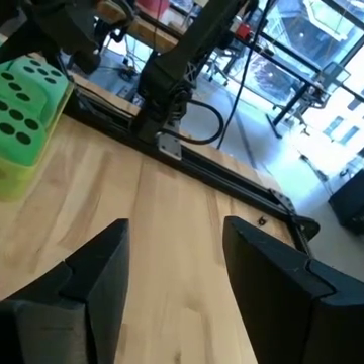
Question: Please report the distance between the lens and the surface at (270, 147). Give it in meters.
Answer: 4.038m

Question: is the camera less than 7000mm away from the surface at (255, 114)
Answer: yes

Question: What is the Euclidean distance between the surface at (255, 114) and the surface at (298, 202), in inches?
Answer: 77.7in

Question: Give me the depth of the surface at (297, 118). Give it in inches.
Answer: 189.1in

